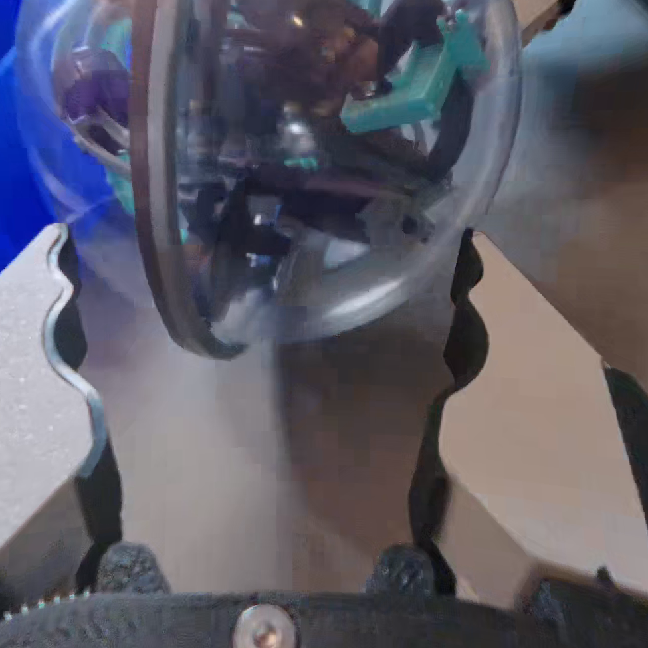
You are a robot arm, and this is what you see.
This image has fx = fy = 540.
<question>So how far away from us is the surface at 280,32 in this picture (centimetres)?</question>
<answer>Its depth is about 11.0 centimetres.</answer>
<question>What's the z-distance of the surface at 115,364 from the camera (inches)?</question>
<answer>9.4 inches, roughly.</answer>
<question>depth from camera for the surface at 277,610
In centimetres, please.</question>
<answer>About 5.5 centimetres.</answer>
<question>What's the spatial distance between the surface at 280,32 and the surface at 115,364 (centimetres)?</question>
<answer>Close to 17.5 centimetres.</answer>
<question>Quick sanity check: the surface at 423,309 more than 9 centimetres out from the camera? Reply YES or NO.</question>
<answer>YES</answer>
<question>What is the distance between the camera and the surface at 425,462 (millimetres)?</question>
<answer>I'd estimate 80 millimetres.</answer>
